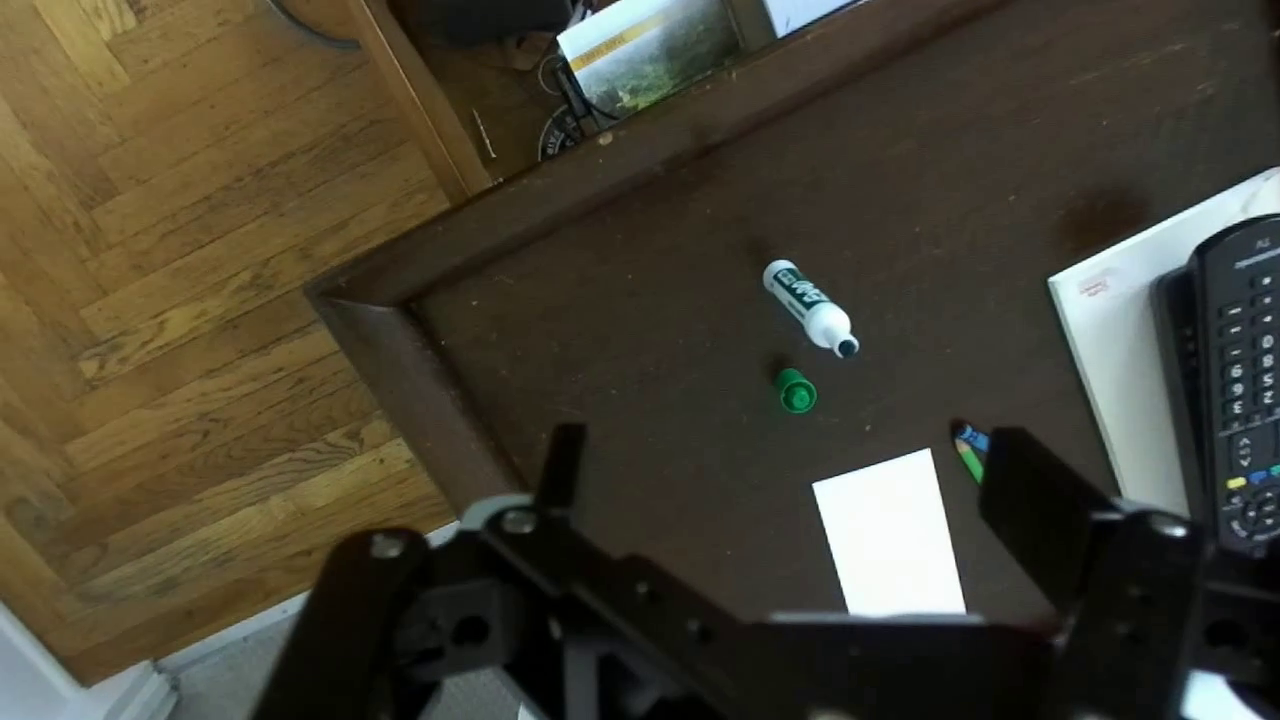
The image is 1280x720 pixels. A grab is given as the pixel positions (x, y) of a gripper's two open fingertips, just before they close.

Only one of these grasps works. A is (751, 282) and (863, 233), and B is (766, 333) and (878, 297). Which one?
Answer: B

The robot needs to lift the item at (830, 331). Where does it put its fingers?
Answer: [[799, 255], [847, 379]]

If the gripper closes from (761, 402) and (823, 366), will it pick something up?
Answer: Yes

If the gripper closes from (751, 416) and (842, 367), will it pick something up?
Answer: Yes

